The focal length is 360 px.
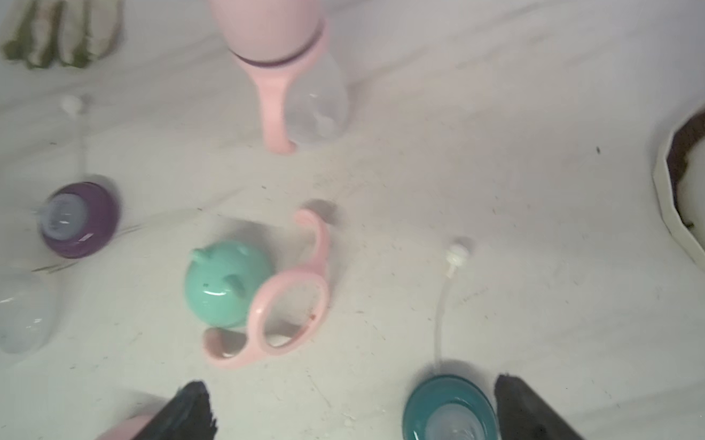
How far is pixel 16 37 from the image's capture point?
15.80 inches

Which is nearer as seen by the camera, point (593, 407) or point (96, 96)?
point (593, 407)

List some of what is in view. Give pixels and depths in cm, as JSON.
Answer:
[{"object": "teal nipple collar", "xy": [450, 427], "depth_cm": 25.8}]

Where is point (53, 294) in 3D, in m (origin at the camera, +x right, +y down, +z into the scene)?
(-0.276, 0.063, 0.334)

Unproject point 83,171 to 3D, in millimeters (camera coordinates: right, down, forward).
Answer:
(-276, -47, 363)

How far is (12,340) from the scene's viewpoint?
0.33 m

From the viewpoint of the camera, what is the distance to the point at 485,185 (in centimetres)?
32.2

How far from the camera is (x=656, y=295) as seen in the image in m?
0.29

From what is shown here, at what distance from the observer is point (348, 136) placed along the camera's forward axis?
0.34 meters

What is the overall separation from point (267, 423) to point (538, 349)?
0.719 ft

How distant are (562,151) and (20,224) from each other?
1.719 feet

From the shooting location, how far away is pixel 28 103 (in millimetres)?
390

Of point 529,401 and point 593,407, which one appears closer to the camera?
point 529,401

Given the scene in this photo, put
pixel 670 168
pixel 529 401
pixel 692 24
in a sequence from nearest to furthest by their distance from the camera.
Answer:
pixel 529 401, pixel 670 168, pixel 692 24

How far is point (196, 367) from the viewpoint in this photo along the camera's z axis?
0.31 meters

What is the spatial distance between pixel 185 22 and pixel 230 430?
39.2 cm

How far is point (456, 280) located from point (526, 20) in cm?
26.0

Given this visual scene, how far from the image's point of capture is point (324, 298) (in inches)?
11.56
